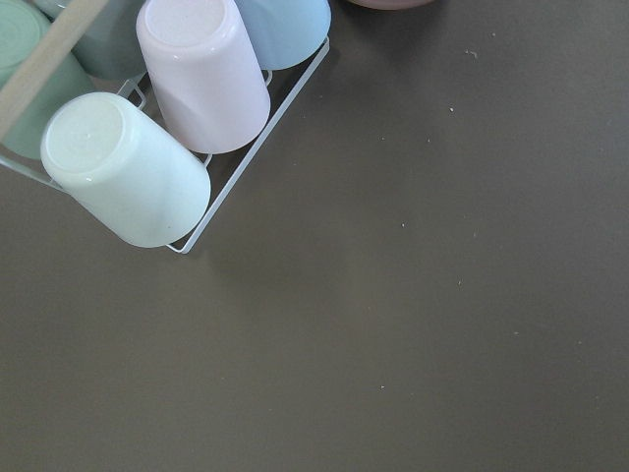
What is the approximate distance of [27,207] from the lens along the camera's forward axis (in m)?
0.407

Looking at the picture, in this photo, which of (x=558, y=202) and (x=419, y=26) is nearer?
(x=558, y=202)

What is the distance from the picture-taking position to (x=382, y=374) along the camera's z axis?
1.231 ft

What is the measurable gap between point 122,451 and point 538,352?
351 mm

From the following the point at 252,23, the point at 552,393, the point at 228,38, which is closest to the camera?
the point at 228,38

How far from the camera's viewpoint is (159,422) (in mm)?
378

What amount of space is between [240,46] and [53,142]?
0.379ft

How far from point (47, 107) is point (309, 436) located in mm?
303

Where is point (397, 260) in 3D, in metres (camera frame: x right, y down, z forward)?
(0.070, 0.018, 0.387)

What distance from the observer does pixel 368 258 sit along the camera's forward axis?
1.273 ft

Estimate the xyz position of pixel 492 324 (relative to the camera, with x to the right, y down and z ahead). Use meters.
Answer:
(0.146, 0.071, 0.376)

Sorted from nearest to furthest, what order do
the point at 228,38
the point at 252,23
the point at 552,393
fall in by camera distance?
the point at 228,38
the point at 252,23
the point at 552,393

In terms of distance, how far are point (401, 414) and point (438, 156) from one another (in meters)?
0.218

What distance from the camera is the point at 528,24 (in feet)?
1.343

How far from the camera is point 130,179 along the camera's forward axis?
0.832 feet

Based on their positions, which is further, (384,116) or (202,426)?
(384,116)

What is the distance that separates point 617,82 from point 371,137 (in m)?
0.221

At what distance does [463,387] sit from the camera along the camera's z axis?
1.217ft

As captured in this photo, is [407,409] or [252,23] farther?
[407,409]

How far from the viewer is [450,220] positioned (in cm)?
38.9

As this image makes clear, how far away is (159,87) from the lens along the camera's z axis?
0.272 m

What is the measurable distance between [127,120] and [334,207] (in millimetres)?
194

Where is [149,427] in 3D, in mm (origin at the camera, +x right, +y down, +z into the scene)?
(-137, 156, 378)
